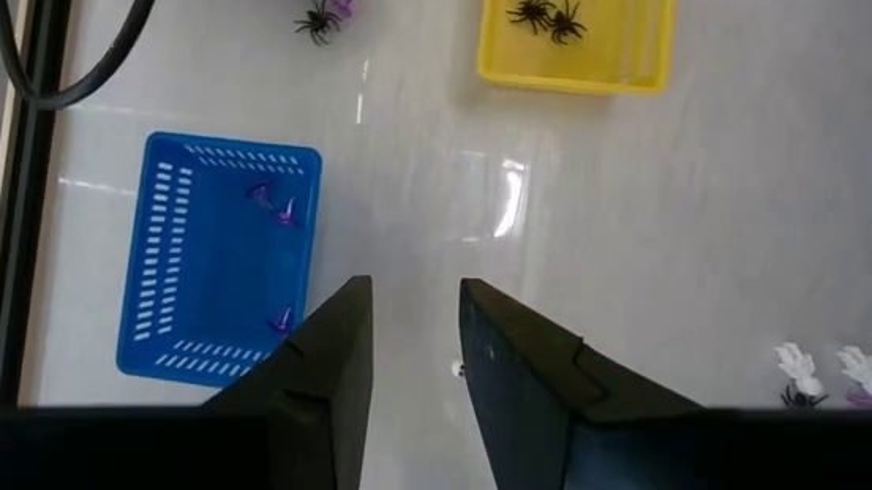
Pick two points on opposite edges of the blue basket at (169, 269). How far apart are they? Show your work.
Physical size: about 15.3 cm
Edges: (205, 384), (233, 139)
Size in the image = sqrt((233 - 205)^2 + (384 - 139)^2) = 247 px
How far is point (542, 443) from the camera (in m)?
0.067
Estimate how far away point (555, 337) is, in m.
0.077
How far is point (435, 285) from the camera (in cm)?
36.3
